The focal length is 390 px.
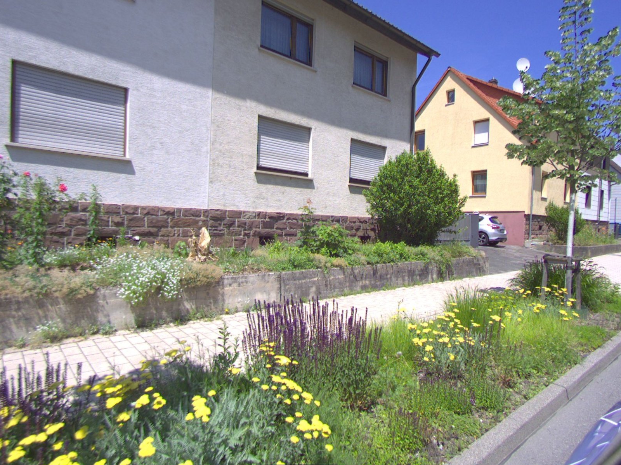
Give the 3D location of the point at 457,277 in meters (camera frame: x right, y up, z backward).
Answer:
(3.74, -1.12, -9.94)

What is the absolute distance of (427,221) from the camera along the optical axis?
10.2m

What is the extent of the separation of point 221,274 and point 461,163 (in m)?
20.7

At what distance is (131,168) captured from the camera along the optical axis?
289 inches

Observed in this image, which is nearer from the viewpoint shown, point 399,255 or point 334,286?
point 334,286

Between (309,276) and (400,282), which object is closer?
(309,276)

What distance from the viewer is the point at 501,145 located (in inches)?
837

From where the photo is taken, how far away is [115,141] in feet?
23.6

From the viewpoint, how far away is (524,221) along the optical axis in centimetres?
2043

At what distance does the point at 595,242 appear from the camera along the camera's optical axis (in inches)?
766

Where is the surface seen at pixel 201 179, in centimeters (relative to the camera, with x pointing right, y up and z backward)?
(-237, 111, -829)

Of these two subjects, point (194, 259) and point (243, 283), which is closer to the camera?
point (243, 283)

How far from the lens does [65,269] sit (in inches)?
207

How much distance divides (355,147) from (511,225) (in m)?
13.4

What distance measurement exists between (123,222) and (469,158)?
2038 centimetres

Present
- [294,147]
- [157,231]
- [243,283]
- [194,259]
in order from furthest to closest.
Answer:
[294,147], [157,231], [194,259], [243,283]

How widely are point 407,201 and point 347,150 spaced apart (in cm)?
247

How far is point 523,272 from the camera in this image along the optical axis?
23.8 ft

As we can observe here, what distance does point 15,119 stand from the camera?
20.3 feet

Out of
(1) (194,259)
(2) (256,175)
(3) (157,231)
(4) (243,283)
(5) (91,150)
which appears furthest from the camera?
(2) (256,175)

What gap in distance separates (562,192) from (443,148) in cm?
742

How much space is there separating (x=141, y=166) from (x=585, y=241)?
2022 cm

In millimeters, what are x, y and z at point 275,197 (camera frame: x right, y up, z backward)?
(-877, 845, -9630)
